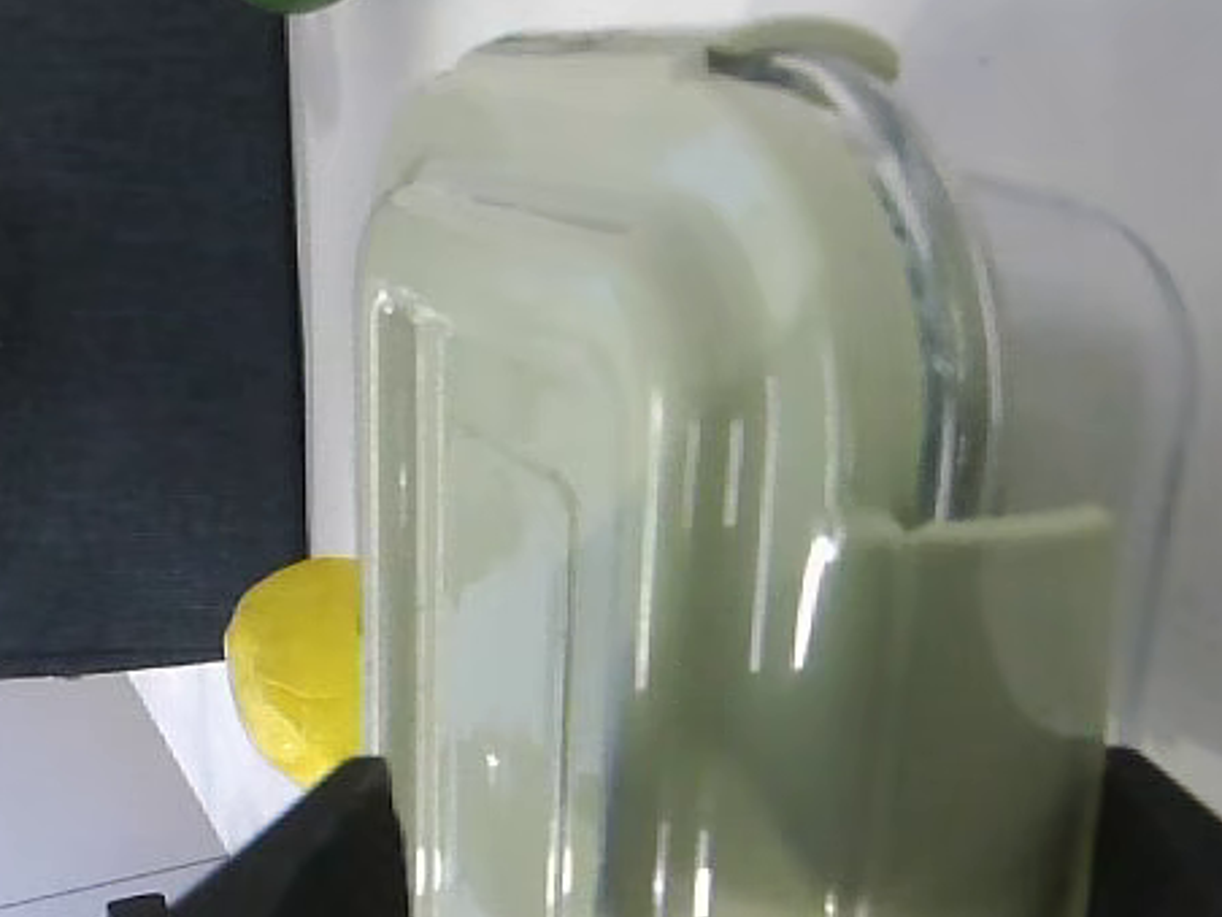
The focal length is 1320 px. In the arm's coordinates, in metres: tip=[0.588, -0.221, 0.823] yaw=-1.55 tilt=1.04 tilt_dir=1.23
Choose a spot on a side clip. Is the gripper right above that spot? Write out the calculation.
Side clip: at (955, 750)
Where the gripper would land: (731, 844)
Gap right in the picture ≈ 0.028 m
Gap up in the picture ≈ 0.015 m
Picture right, in the arm's axes = (cos(yaw), sin(yaw)) = (cos(-1.55), sin(-1.55)) = (0.021, -1.000)
Picture up, in the arm's axes = (-sin(yaw), cos(yaw)) = (1.000, 0.021)
Move = gap right * picture right + gap up * picture up = 0.028 * (0.021, -1.000) + 0.015 * (1.000, 0.021) = (0.016, -0.028) m
Goal = tip + move = (0.588, -0.221) + (0.016, -0.028) = (0.604, -0.249) m
Length of the move = sqrt(0.016^2 + (-0.028)^2) = 0.032 m
Lined up (within 0.02 m)? 0.032 >= 0.02, so no
